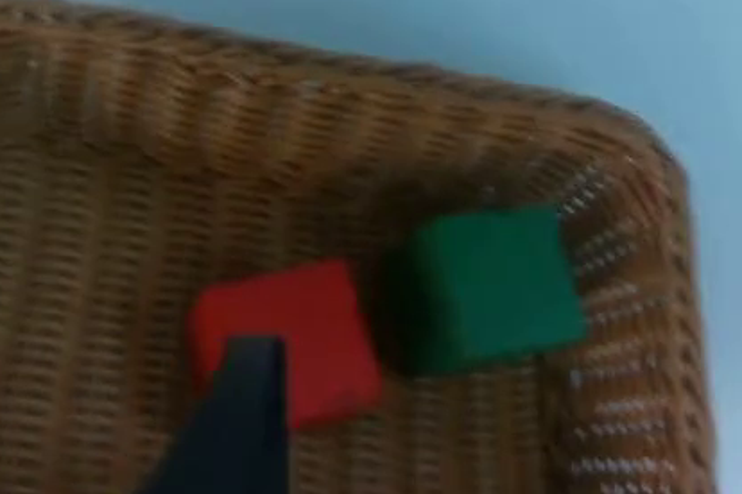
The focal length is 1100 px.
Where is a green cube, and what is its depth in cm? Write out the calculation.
Location: (479, 285)
Endpoints: (388, 309), (569, 265)
Size in pixels = sqrt((569 - 388)^2 + (309 - 265)^2) = 186 px
Physical size: about 6.9 cm
Distance from the camera = focal length * physical size / size in pixels = 1100 * 6.9 / 186 = 40.8 cm
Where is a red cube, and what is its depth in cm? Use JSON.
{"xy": [303, 306], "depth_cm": 35.4}
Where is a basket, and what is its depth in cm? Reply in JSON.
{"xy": [65, 165], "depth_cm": 40.5}
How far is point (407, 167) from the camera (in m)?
0.427
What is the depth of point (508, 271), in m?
0.379
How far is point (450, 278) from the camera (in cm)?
37.4
